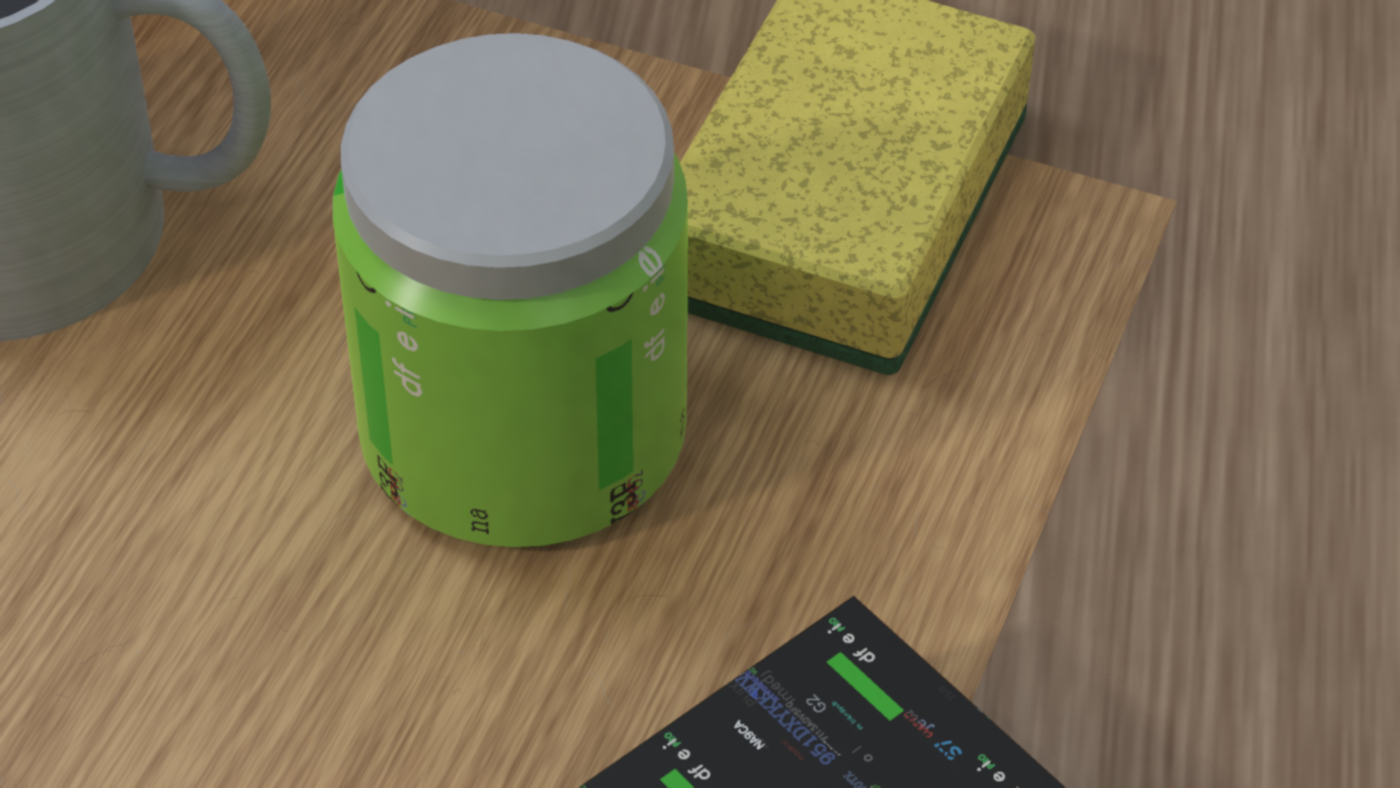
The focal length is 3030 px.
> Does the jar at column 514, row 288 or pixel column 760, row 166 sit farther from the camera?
Pixel column 760, row 166
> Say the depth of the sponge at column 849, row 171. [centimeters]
Around 82.6 centimeters
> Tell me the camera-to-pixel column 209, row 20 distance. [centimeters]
Around 78.5 centimeters
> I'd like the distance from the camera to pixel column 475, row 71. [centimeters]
Around 74.2 centimeters
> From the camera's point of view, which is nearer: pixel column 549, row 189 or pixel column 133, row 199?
Pixel column 549, row 189
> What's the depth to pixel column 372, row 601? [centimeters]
Around 77.1 centimeters
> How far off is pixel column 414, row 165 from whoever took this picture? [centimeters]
Around 72.1 centimeters
